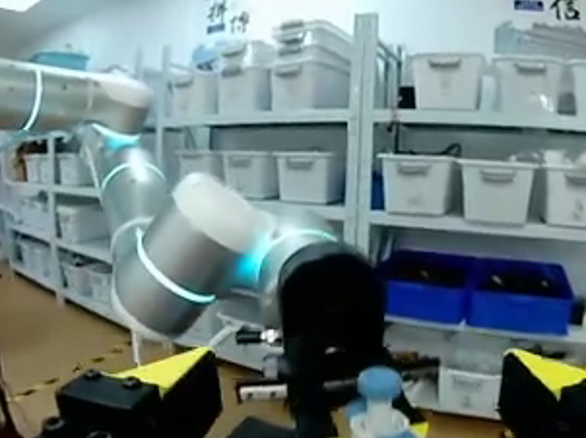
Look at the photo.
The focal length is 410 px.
Say which is nearer to the lens: pixel <456, 210> or pixel <466, 272>. Answer in JSON.
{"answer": "pixel <456, 210>"}
What's the camera depth reading for pixel <468, 260>? Measure in metres. Answer in JSON.
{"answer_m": 1.90}
I need to know if pixel <142, 20> is closer than 2 m to the camera. Answer in JSON.
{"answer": false}
Can you tell how far pixel <231, 202> is from the camera? Measure in metres. Answer in JSON.
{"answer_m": 0.39}
Do you think pixel <144, 237> or pixel <396, 342> is closer to the camera? Answer in JSON.
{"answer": "pixel <144, 237>"}
how far apart pixel <231, 202> and pixel <466, 272>
Measure in metres. Answer in JSON.
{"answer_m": 1.69}
